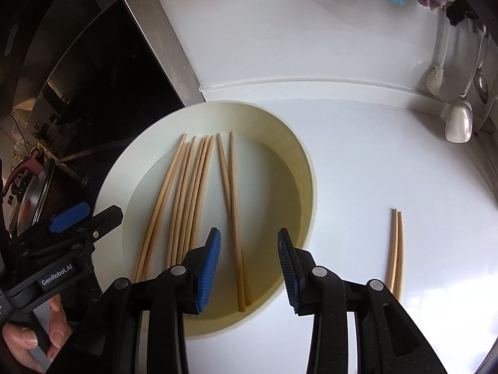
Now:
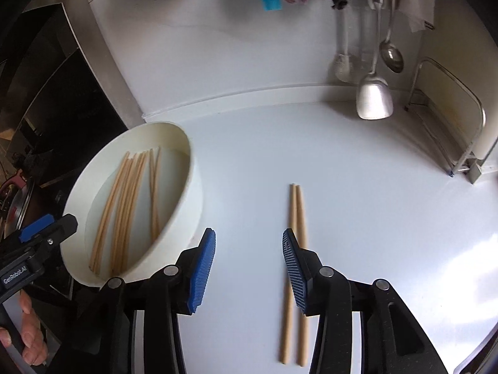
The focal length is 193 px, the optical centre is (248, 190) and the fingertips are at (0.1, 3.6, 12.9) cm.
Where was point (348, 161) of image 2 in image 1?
[437, 188]
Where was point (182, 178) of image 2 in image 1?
[271, 179]
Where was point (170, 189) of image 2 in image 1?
[253, 190]
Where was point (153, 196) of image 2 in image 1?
[230, 195]
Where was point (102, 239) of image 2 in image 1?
[153, 239]
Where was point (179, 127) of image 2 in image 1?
[270, 113]
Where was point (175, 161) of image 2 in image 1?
[258, 154]
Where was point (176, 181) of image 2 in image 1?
[263, 182]
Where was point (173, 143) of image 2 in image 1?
[253, 131]
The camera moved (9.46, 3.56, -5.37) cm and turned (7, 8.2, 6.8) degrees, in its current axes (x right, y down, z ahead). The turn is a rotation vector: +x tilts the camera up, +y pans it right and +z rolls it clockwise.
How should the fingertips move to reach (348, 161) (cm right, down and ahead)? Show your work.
In image 1: (437, 188)
Lens distortion: too large to triangulate
Estimated depth: about 27.7 cm
Right of the camera: about 16.0 cm
Down from the camera: about -4.6 cm
From the fingertips = (right, down, depth) - fingertips = (16.0, -4.6, 27.7) - (0.1, 3.6, 12.9) = (15.9, -8.2, 14.8) cm
Would closing now pinch that exact spot? no
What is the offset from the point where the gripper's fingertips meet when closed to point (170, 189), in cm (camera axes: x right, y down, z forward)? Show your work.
In image 1: (253, 190)
Lens distortion: too large to triangulate
Estimated depth: about 27.6 cm
Right of the camera: about -11.9 cm
Down from the camera: about -0.1 cm
From the fingertips = (right, down, depth) - fingertips = (-11.9, -0.1, 27.6) - (0.1, 3.6, 12.9) = (-12.0, -3.7, 14.7) cm
Would closing now pinch that exact spot? no
